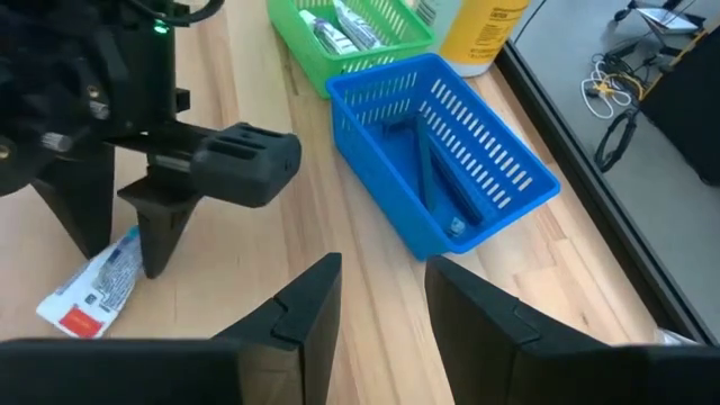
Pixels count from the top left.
[request] Compute the depth of the spot at pixel (606, 317) in camera coordinates.
[reply] 27.7 cm
[request] Camera-to-spot at pixel (690, 38) range?
[reply] 223.3 cm
[request] The spot at pixel (407, 160) is how far from the camera?
[reply] 30.6 cm
[request] How much more distant from the viewpoint is the spot at pixel (545, 34) than the spot at pixel (398, 102)?
[reply] 187.9 cm
[request] What's the distance from my viewpoint to the spot at pixel (503, 365)?
[reply] 6.2 cm
[request] So how far away from us is the spot at pixel (131, 108) in this picture?
[reply] 15.8 cm
[request] Length of the straight line joining the spot at pixel (398, 102) and the spot at pixel (690, 38)?
[reply] 293.1 cm
[request] Not the pixel distance, the real one: how far is the spot at pixel (545, 34) from the spot at pixel (407, 160)?
[reply] 240.5 cm
